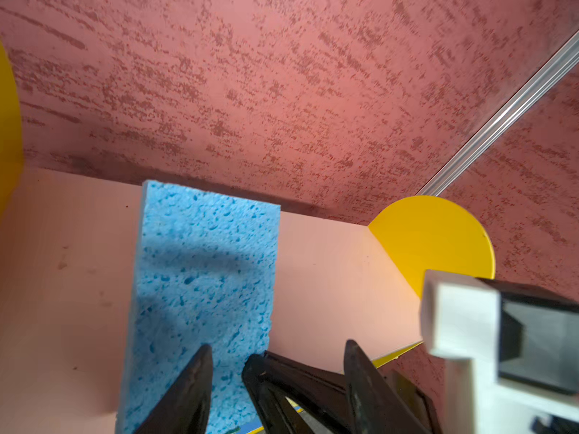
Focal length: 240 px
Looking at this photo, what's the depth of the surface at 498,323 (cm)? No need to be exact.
9 cm.
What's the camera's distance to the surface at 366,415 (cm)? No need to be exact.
8 cm.
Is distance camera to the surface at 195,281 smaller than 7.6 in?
Yes.
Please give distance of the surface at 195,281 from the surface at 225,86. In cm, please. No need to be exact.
30 cm.
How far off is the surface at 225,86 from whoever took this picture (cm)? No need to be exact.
34 cm.
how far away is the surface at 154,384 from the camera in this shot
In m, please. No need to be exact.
0.11 m.
